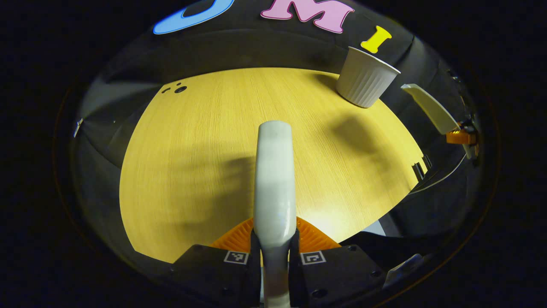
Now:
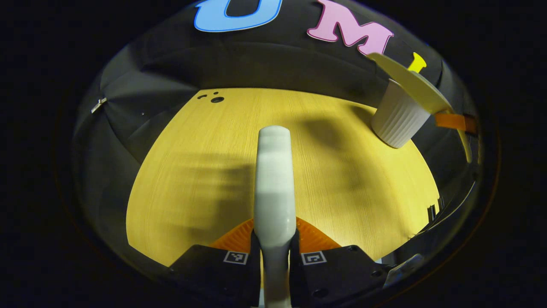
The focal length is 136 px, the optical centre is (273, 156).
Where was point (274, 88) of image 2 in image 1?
[235, 69]
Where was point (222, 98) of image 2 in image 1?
[185, 87]
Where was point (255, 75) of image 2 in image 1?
[214, 60]
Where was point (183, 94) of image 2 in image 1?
[148, 92]
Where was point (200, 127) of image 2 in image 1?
[168, 119]
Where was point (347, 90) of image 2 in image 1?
[310, 62]
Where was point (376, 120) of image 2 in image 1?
[342, 85]
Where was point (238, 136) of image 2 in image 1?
[204, 119]
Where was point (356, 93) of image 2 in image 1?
[317, 62]
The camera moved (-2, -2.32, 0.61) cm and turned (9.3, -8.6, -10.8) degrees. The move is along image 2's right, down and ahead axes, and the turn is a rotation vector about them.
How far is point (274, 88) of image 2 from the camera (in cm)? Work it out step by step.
In image 1: (235, 69)
Lens distortion: too large to triangulate
Estimated depth ~ 55.9 cm
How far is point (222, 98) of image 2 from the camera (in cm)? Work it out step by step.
In image 1: (185, 87)
Lens distortion: too large to triangulate
Estimated depth ~ 48.0 cm
